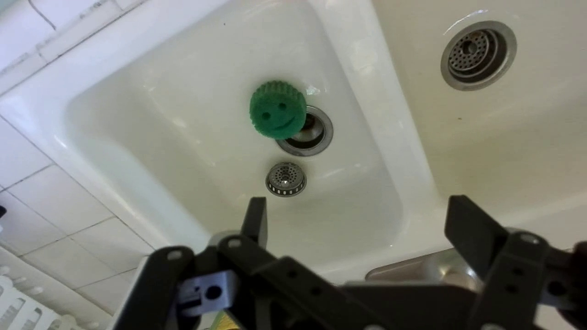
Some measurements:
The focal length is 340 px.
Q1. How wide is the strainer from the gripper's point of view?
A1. 8.1 cm

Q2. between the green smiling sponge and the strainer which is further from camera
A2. the strainer

